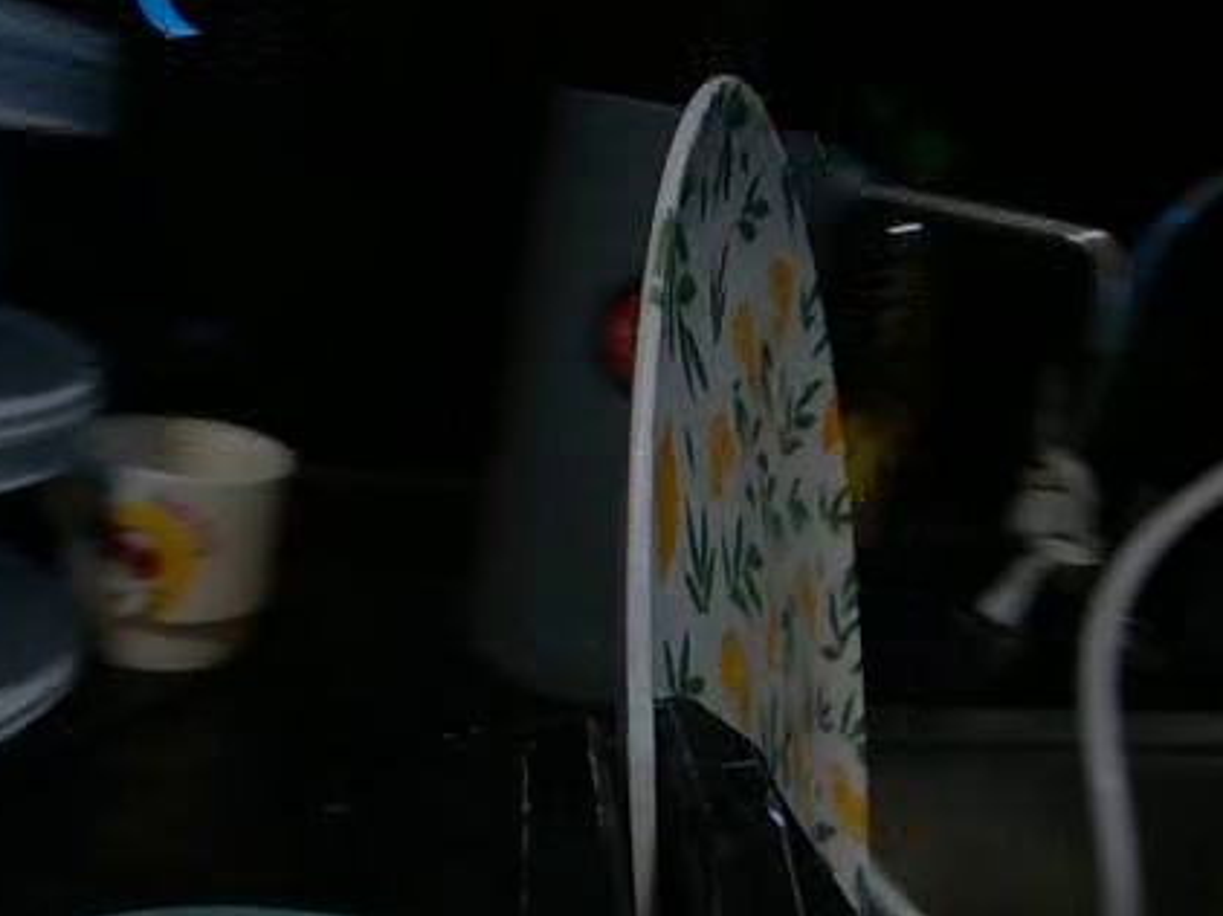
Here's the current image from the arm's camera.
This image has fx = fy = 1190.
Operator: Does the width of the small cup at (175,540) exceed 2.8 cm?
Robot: yes
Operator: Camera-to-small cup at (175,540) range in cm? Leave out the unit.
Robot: 42.5
